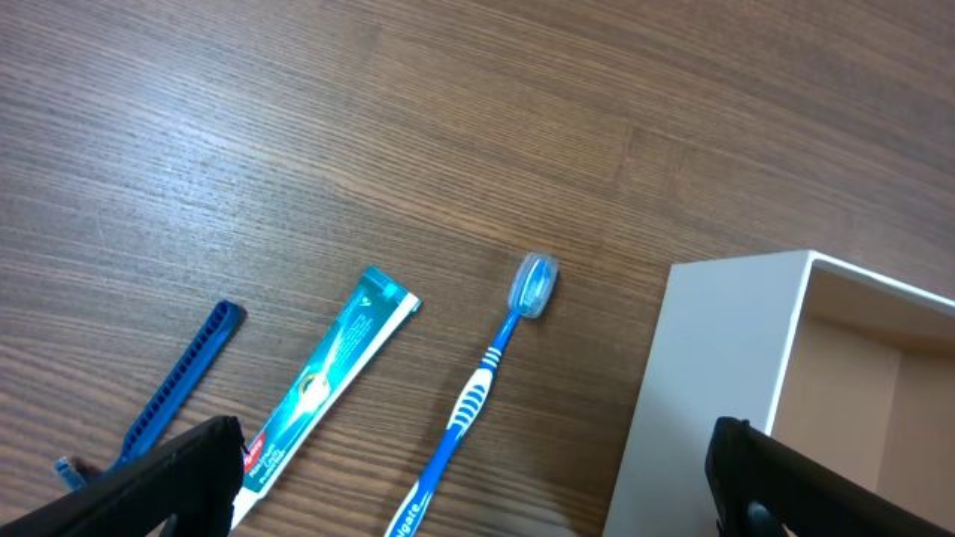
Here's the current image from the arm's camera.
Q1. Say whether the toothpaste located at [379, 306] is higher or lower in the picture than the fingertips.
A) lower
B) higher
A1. B) higher

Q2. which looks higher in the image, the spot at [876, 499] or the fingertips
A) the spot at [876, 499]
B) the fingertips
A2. B) the fingertips

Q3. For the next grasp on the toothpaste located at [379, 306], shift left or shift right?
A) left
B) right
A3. A) left

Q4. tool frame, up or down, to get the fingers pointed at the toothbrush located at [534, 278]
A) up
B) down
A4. B) down

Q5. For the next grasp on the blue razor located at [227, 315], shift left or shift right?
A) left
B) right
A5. A) left

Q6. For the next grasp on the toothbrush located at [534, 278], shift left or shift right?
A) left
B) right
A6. B) right

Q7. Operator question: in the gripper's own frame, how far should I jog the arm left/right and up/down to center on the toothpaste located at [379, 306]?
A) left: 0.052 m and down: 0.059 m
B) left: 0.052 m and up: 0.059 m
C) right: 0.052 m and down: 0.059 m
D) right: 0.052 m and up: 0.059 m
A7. A) left: 0.052 m and down: 0.059 m

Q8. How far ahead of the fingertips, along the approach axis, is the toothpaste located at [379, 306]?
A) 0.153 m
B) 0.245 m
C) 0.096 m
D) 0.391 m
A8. A) 0.153 m

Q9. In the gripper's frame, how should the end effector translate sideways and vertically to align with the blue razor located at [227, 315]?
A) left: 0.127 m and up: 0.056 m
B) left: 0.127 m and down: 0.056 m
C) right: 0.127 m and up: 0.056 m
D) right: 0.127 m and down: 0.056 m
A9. B) left: 0.127 m and down: 0.056 m

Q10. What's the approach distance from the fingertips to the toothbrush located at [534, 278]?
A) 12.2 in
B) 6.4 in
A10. B) 6.4 in

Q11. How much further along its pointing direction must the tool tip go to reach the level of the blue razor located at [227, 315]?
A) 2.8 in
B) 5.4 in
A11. B) 5.4 in

